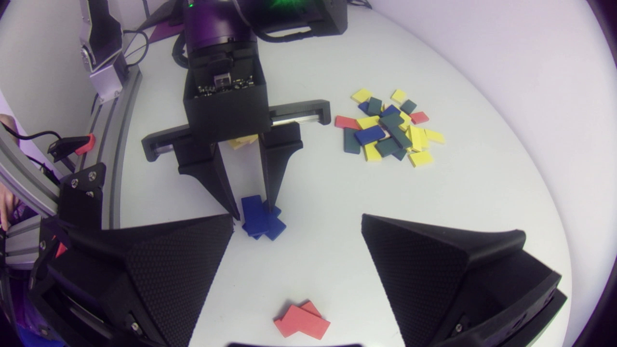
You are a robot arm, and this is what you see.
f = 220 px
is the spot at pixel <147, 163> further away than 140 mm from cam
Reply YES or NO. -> YES.
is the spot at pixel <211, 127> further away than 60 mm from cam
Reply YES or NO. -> YES.
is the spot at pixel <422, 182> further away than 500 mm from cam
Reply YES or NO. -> NO.
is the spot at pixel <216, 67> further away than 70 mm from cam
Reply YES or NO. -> YES.
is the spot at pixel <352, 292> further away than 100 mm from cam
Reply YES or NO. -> YES.
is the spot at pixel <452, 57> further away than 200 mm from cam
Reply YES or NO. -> YES.
